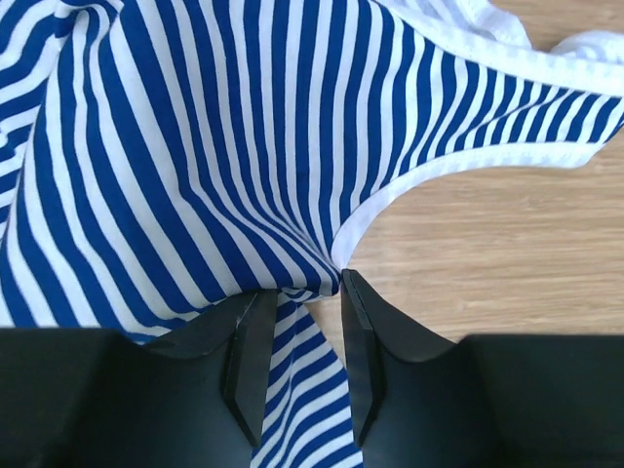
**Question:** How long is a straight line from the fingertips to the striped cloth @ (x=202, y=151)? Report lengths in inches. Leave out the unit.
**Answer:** 2.4

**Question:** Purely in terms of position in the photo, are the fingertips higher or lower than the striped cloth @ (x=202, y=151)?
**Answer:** lower

